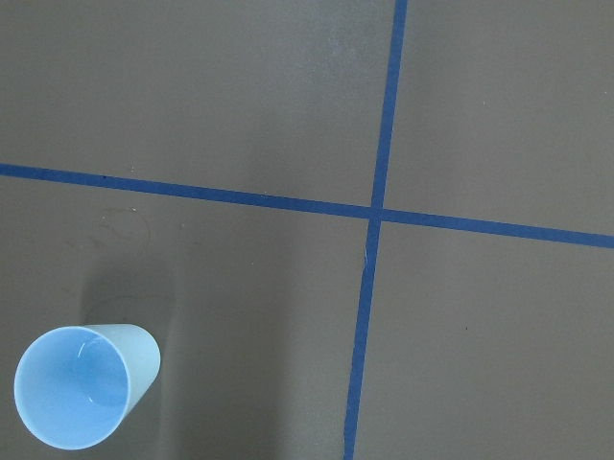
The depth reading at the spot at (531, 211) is three hundred sixty-five millimetres.
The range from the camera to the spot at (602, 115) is three hundred sixty-seven millimetres.
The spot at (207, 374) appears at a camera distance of three hundred sixty-five millimetres.
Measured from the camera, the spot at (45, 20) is three hundred eighty-four millimetres away.
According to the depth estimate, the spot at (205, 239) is three hundred seventy millimetres from the camera.
